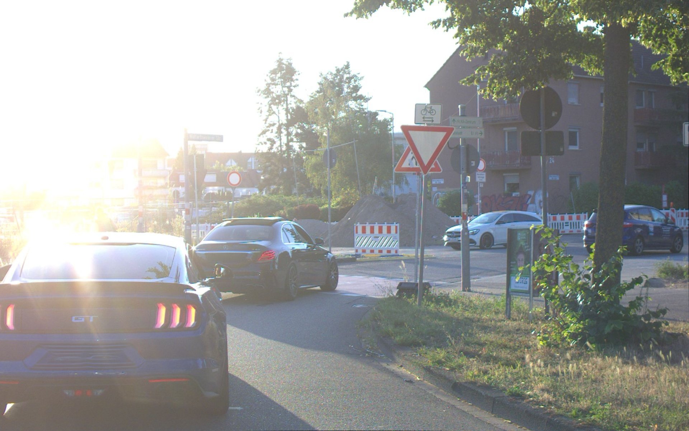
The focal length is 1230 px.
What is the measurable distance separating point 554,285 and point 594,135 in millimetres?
63444

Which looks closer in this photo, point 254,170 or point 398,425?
point 398,425

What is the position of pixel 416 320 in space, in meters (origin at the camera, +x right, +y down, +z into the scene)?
(0.95, 1.40, 15.80)

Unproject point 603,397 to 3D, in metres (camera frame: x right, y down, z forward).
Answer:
(1.97, 1.40, 9.28)

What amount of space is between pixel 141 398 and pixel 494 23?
30.9ft

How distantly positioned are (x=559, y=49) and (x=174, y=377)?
892 centimetres

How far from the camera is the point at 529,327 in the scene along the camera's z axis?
1545cm

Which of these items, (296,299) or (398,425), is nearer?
(398,425)

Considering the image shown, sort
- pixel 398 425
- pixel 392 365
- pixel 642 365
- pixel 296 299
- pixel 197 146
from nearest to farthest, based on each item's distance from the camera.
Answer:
pixel 398 425 < pixel 642 365 < pixel 392 365 < pixel 296 299 < pixel 197 146

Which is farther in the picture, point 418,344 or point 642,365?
point 418,344

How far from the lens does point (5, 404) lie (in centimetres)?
805

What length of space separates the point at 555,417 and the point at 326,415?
1.81 metres

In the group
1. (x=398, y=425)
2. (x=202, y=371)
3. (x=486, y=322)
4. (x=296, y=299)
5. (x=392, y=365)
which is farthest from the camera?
(x=296, y=299)

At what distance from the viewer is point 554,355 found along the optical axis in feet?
39.9

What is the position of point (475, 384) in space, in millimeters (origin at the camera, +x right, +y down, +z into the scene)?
(1098, 1414, 10117)

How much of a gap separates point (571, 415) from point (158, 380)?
2.89 meters

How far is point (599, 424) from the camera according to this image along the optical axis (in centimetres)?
819

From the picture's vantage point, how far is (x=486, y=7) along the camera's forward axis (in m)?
16.0

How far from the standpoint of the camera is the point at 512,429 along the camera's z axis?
893cm

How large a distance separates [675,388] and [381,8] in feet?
21.9

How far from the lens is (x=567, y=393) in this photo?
944 cm

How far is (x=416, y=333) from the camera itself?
1427 cm

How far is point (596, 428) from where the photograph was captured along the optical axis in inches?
317
